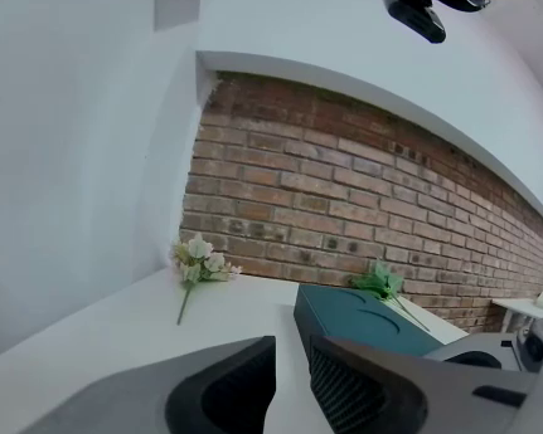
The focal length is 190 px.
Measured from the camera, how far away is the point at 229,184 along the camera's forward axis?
1.999ft

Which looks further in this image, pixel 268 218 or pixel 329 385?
pixel 268 218

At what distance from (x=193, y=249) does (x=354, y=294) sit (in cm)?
39.2

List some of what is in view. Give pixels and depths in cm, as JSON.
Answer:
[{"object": "box", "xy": [360, 320], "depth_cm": 21.5}]

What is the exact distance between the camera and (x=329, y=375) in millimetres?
71

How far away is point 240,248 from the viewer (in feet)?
1.954

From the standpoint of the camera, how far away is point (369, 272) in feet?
1.932

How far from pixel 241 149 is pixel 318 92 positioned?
357mm

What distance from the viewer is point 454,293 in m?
0.606

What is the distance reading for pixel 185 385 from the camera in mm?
49

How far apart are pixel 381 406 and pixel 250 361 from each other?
2.27 inches

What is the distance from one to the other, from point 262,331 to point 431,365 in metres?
0.275

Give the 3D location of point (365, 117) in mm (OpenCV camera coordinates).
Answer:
(346, -388, 640)

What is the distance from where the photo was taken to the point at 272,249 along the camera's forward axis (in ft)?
1.963

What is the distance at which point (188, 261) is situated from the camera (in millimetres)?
458

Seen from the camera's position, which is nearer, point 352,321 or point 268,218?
point 352,321

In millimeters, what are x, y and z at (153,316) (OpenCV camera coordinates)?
(-194, 153, 256)

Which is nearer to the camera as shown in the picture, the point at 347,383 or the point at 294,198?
the point at 347,383
